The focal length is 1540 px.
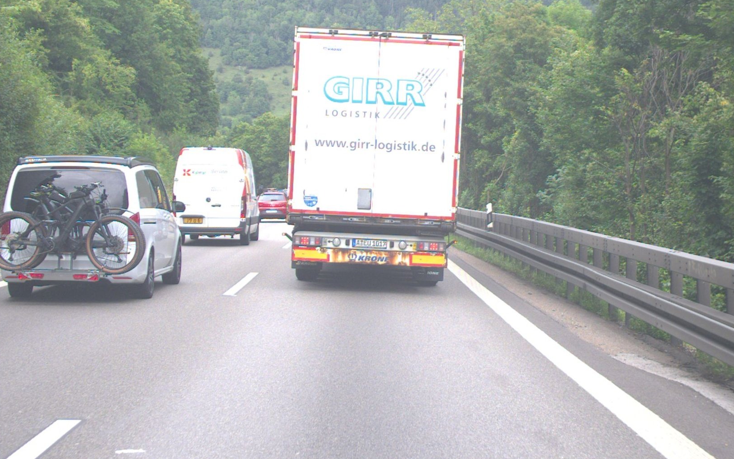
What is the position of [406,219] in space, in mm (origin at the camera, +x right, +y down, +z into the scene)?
(564, -146, 22288)

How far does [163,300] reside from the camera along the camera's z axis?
20.5m

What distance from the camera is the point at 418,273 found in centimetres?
2417

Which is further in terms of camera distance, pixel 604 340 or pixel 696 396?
pixel 604 340

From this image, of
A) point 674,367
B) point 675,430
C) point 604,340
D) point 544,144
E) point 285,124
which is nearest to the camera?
point 675,430

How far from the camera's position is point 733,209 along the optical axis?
33.8 m

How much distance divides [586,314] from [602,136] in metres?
31.2

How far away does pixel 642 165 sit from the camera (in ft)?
143

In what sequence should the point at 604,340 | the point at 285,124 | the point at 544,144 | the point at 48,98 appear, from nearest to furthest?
the point at 604,340, the point at 285,124, the point at 48,98, the point at 544,144

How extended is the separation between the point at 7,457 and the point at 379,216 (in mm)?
14001

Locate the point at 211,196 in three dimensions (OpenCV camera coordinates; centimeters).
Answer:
(-393, -82, 3905)

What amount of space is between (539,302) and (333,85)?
4325 mm

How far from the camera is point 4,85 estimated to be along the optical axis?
96.2 ft

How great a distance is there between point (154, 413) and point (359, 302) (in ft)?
35.1

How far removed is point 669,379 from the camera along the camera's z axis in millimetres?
13414

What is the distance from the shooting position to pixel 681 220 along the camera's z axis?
130 feet

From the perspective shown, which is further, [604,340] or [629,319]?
[629,319]

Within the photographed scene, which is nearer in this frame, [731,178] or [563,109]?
[731,178]

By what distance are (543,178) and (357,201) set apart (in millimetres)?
49433

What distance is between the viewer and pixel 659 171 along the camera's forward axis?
4425 cm

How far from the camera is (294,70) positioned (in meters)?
22.2

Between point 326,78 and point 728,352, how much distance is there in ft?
35.6

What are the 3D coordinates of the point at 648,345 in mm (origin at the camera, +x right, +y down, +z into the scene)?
(3031, 1245, 16626)
